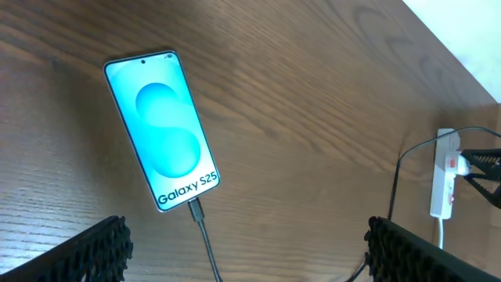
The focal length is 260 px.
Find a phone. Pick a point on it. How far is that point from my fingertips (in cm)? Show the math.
Where the fingertips would meet: at (250, 231), depth ≈ 9.5 cm
Phone: at (145, 77), depth ≈ 23.5 cm
Ahead = object depth - fingertip depth = 23.5 - 9.5 = 14.0 cm
Right of the fingertips ≈ -9.9 cm
Down from the fingertips ≈ -9.3 cm
Distance = √(ahead² + right² + down²) = √(14.0² + (-9.9)² + (-9.3)²) = 19.5 cm
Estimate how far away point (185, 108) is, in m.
0.26
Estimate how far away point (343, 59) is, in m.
0.41
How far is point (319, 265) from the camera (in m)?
0.38
